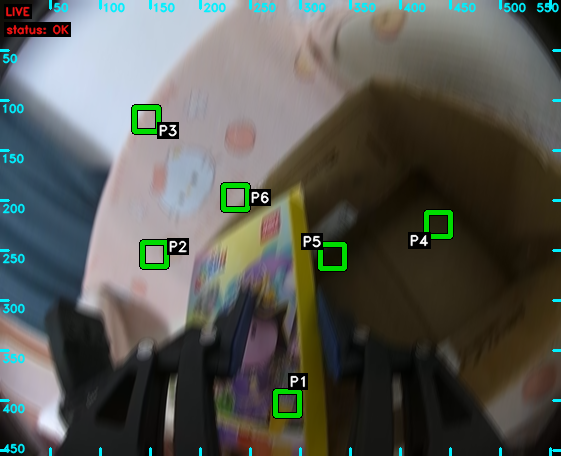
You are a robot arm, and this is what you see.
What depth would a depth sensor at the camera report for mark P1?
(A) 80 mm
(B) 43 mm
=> A
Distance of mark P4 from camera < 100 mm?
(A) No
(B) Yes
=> A
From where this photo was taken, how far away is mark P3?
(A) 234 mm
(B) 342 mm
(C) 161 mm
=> B
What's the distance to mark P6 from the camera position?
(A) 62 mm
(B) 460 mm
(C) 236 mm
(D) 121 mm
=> B
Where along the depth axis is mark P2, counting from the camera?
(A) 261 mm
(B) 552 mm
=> B
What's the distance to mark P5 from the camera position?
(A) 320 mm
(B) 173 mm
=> A
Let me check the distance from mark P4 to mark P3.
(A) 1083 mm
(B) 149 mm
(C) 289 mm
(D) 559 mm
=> D
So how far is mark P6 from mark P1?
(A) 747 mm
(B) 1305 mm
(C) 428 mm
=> C
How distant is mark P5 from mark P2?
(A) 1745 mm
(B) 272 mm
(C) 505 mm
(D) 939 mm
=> C
